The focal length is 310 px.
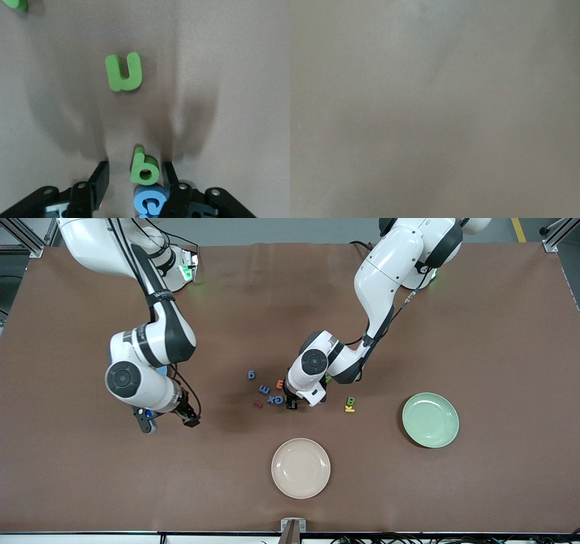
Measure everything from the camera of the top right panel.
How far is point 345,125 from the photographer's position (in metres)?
0.303

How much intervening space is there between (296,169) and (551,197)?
0.881 feet

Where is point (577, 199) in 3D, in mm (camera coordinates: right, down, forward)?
(157, 99, 334)

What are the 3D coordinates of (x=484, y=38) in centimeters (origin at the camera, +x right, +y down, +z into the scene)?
(4.8, -6.7, 30.9)

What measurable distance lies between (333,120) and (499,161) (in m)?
0.173

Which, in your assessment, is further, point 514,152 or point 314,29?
point 514,152

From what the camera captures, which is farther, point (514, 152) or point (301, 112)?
point (514, 152)

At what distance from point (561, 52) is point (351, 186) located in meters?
0.250

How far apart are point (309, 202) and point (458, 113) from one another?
176 millimetres

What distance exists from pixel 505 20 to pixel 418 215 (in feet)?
0.703

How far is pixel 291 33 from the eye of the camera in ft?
0.956

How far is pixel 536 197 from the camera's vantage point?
0.329 meters

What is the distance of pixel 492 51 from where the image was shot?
31.1 centimetres

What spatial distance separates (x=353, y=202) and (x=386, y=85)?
125 millimetres

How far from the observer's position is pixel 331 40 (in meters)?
0.295

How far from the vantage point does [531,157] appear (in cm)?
32.4

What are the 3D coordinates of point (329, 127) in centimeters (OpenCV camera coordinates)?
(-10.4, 1.8, 30.2)

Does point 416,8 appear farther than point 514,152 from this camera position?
No

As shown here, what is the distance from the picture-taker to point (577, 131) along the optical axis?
0.326 m

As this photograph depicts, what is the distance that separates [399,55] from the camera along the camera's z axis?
30.3 cm

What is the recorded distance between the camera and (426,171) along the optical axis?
12.41 inches
